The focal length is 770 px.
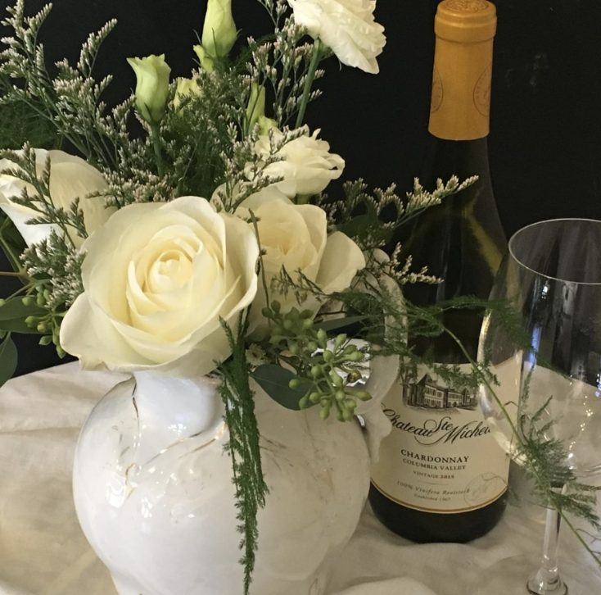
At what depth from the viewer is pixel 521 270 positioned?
1.47ft

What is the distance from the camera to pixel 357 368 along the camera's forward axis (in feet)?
1.30

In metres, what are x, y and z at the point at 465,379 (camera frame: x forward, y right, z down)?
(0.42, 0.09, 0.04)

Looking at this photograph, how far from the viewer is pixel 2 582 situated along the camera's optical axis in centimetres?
55

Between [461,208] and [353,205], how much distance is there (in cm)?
22

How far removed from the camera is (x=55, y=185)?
0.38m

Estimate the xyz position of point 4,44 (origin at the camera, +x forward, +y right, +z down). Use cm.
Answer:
(77, -30, -25)

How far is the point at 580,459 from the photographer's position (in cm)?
48

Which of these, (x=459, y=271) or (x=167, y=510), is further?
(x=459, y=271)

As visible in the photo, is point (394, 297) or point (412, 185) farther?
point (412, 185)

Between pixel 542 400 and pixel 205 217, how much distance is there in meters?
0.27

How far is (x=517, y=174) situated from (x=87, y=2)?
469 millimetres

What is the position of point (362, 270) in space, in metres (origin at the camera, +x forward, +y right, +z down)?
(0.43, 0.03, -0.01)

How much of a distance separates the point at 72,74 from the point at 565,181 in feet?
1.93

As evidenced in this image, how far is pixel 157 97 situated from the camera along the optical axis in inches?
15.3

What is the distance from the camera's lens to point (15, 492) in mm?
642

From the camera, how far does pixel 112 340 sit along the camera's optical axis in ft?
1.14

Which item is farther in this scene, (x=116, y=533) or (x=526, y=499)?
(x=526, y=499)

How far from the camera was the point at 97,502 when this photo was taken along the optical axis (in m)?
0.45

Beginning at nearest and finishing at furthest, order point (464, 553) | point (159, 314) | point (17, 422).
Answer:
point (159, 314) → point (464, 553) → point (17, 422)

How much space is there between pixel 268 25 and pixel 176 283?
0.49 metres

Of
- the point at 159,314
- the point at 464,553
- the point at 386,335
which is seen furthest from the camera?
the point at 464,553

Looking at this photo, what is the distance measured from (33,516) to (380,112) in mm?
506
